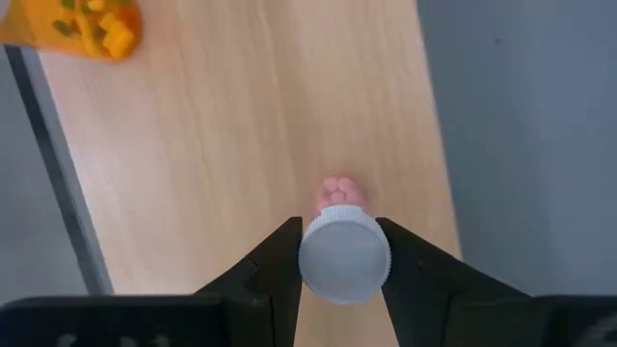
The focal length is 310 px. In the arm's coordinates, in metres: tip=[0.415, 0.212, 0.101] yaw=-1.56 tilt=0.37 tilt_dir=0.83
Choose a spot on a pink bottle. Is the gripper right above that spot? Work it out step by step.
Pink bottle: pixel (344, 253)
Going straight down, the gripper lands at: (340, 231)
Offset right in the image ≈ 0.006 m
Offset up in the image ≈ 0.001 m
Image right, in the arm's axes = (cos(yaw), sin(yaw)) = (cos(-1.56), sin(-1.56)) = (0.011, -1.000)
Image up, in the arm's axes = (-sin(yaw), cos(yaw)) = (1.000, 0.011)
Move = offset right * image right + offset up * image up = 0.006 * (0.011, -1.000) + 0.001 * (1.000, 0.011) = (0.001, -0.006) m
New position = tip + move = (0.415, 0.212) + (0.001, -0.006) = (0.416, 0.206) m
Length of the move = sqrt(0.001^2 + (-0.006)^2) = 0.006 m
Lined up (within 0.02 m)? 0.006 < 0.02, so yes
